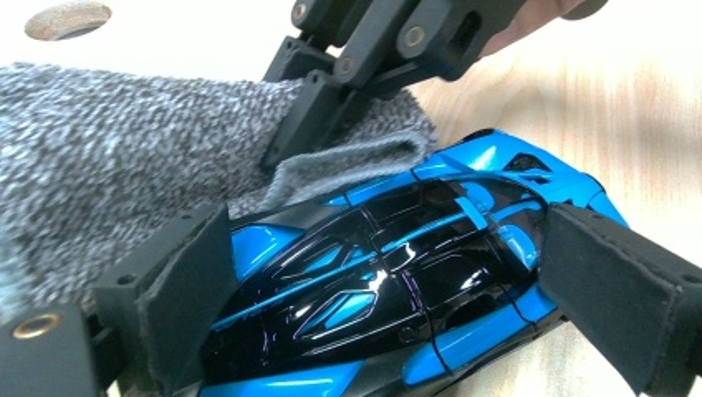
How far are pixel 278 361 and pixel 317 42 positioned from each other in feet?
0.348

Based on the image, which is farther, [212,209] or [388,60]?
[388,60]

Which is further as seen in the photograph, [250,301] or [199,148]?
[199,148]

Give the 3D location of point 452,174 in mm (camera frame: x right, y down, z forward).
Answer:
(34, -8, 121)

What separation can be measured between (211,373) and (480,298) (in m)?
0.069

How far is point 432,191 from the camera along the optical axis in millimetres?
114

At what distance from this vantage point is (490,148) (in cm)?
13.0

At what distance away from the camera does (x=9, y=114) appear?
85 millimetres

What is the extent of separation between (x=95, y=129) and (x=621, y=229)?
0.125 metres

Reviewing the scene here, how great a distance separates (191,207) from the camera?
11.1cm

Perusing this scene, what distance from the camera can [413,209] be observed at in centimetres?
10.8

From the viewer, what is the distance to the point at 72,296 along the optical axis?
0.085 m

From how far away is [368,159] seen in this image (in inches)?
4.79

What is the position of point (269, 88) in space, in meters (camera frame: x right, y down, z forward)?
(-0.026, -0.036, 0.115)

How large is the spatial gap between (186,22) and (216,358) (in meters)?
0.219

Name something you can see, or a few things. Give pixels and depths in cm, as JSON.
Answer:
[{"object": "grey knitted cloth", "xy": [106, 166], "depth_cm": 9.3}]

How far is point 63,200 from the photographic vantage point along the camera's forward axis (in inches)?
3.45

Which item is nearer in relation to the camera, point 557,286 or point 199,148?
point 557,286
